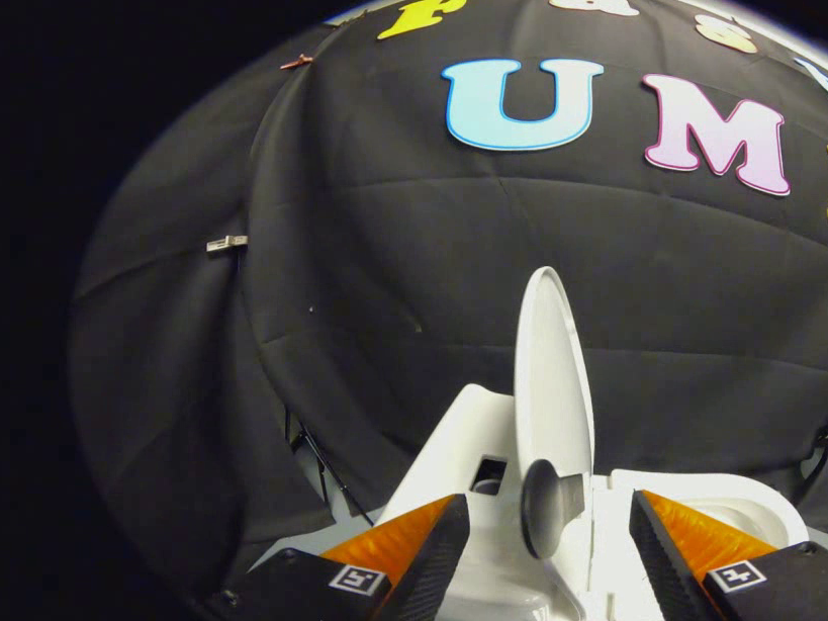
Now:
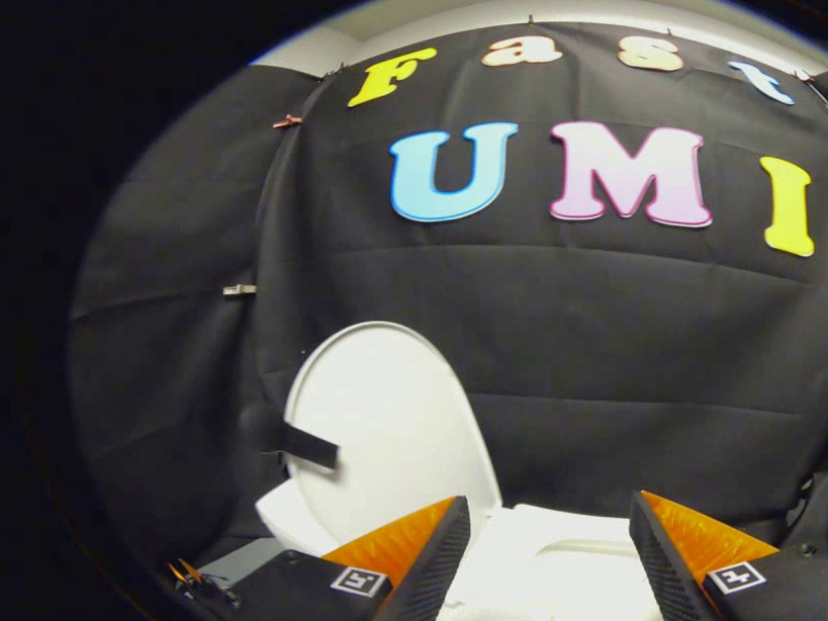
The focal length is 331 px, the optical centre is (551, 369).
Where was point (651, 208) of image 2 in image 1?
[741, 171]
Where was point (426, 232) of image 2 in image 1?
[493, 162]
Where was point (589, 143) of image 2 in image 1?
[683, 98]
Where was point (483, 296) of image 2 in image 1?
[566, 239]
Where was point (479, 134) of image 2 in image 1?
[559, 67]
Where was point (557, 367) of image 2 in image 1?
[639, 320]
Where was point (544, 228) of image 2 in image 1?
[636, 173]
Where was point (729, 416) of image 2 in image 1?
[779, 371]
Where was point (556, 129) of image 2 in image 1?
[648, 78]
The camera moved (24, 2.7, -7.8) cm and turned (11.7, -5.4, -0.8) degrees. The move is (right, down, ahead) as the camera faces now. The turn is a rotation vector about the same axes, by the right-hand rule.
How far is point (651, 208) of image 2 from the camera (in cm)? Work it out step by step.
In image 1: (741, 171)
Lens distortion: too large to triangulate
Estimated depth: about 62.5 cm
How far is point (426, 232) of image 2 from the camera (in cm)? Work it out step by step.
In image 1: (493, 162)
Lens distortion: too large to triangulate
Estimated depth: about 66.9 cm
